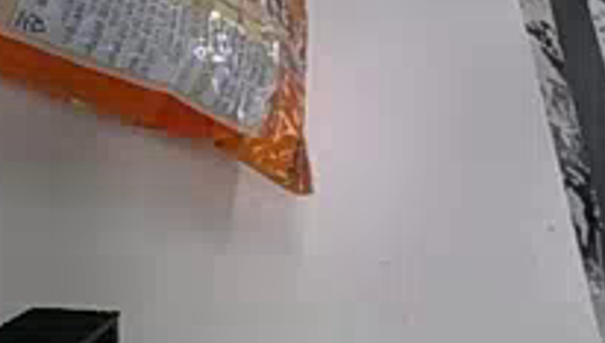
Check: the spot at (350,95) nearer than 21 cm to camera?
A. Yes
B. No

B. No

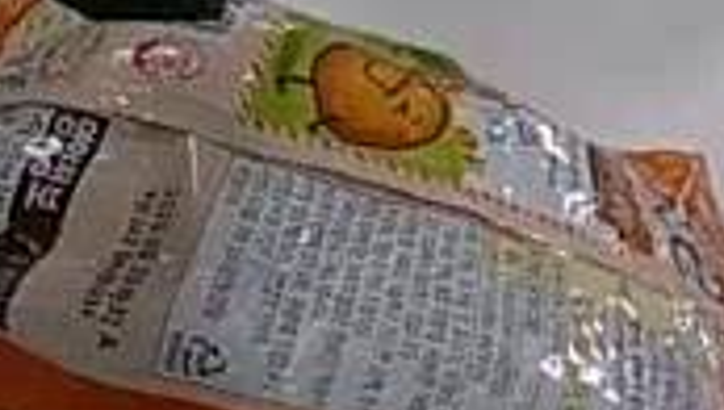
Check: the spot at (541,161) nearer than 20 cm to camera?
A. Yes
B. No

B. No

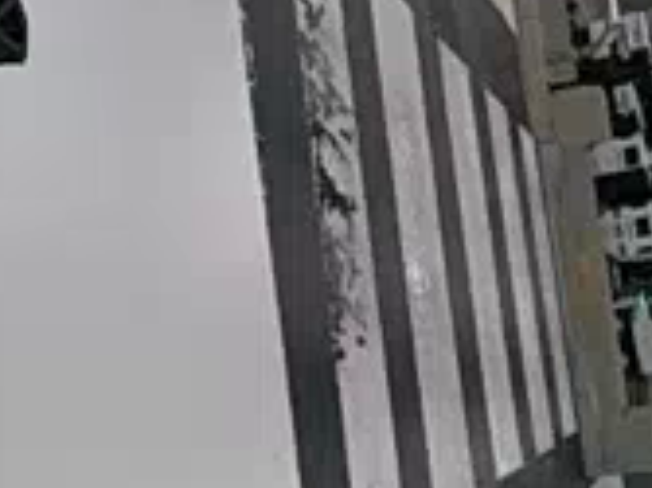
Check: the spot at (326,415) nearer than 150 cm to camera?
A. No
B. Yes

A. No

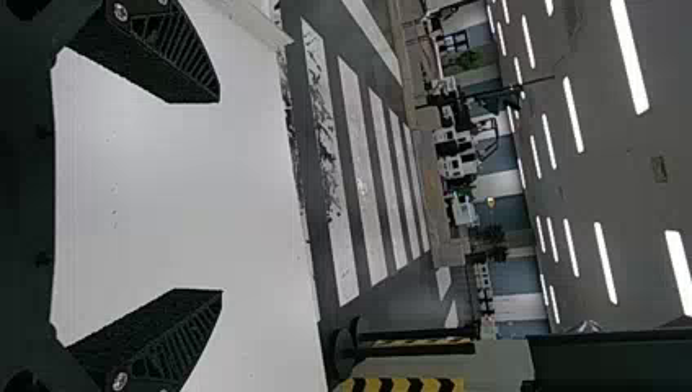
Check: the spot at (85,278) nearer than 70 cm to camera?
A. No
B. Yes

B. Yes

